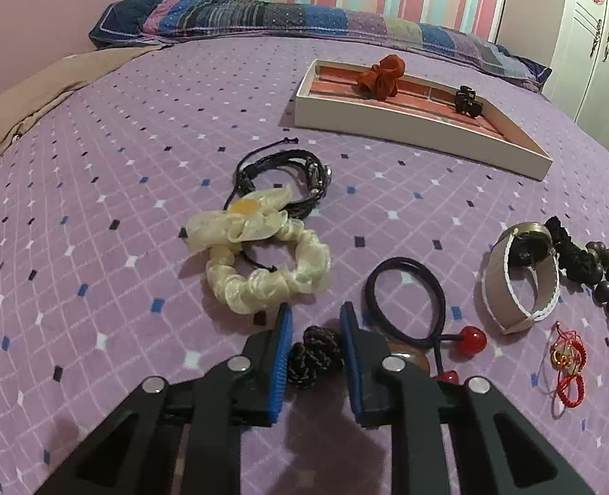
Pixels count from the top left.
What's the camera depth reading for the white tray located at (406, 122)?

25.7 centimeters.

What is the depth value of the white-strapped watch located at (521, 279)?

16.1 centimeters.

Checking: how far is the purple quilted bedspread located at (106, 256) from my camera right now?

14.4 centimeters.

